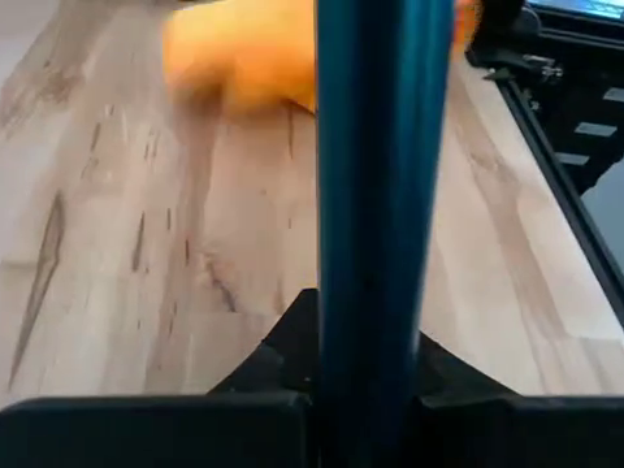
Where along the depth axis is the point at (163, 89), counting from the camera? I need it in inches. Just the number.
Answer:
11.3
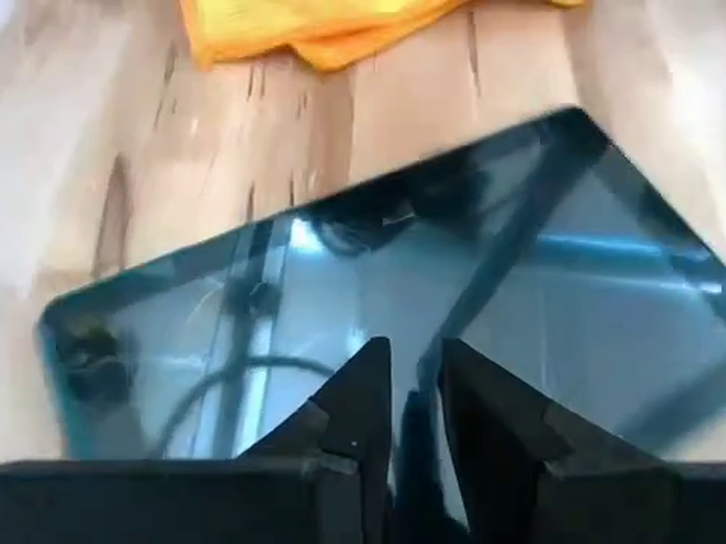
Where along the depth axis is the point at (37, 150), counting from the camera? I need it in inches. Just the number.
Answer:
6.6
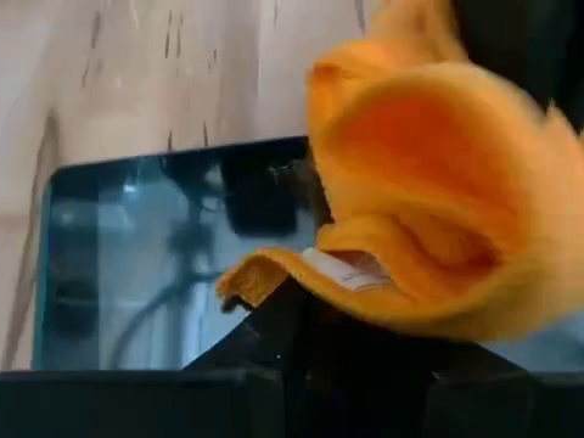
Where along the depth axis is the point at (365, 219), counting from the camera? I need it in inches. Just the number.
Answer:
3.5
